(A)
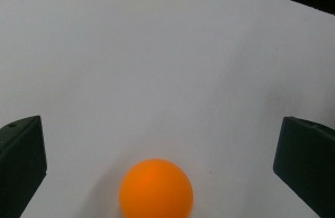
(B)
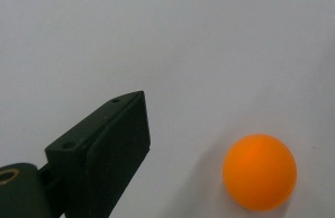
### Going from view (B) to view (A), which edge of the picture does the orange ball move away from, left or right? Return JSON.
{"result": "right"}

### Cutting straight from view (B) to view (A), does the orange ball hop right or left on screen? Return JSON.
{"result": "left"}

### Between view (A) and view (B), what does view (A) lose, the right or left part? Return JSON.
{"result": "left"}

